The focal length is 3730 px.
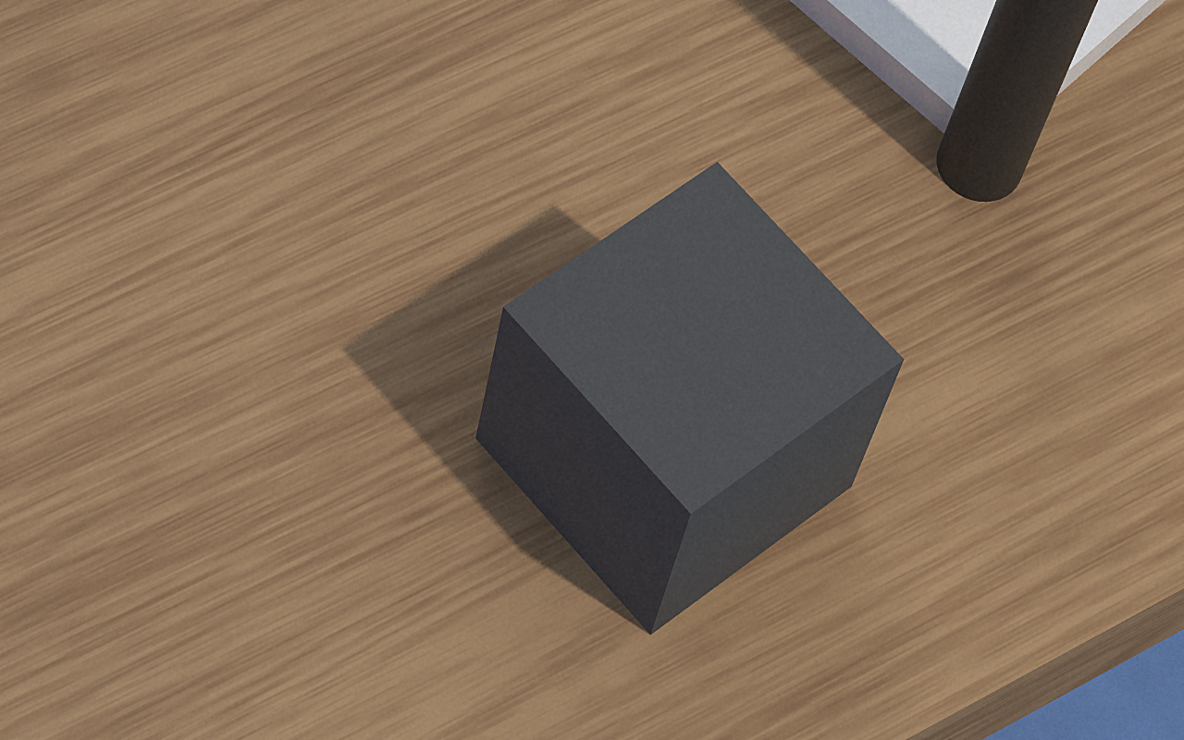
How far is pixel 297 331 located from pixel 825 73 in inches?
4.36

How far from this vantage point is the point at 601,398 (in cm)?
58.4

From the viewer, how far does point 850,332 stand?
1.954ft

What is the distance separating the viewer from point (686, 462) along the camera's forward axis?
1.905 feet

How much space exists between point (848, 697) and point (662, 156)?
4.21 inches

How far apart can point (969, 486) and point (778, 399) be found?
6.2 centimetres

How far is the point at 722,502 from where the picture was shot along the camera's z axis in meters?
0.585

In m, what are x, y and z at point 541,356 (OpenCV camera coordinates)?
(-0.008, -0.002, 0.589)

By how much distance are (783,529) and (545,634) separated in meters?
0.044

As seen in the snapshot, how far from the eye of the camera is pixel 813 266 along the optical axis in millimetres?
600

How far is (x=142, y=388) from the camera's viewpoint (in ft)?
2.055

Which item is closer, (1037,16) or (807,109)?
(1037,16)

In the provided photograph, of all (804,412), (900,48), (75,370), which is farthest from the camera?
(900,48)

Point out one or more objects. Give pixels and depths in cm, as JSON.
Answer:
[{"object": "cube", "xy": [684, 395], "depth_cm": 58.6}]

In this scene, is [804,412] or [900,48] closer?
[804,412]

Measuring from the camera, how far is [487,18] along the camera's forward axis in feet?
2.200

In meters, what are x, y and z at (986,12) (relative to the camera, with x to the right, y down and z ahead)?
(0.071, -0.065, 0.674)

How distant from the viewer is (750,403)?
58.7 cm
